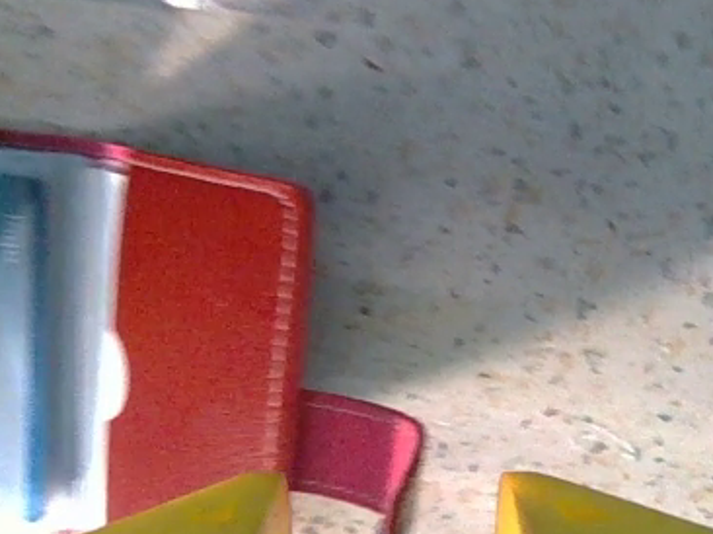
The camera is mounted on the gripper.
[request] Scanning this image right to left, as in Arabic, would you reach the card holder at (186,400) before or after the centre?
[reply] after
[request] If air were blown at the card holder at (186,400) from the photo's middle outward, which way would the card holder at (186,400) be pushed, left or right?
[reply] left
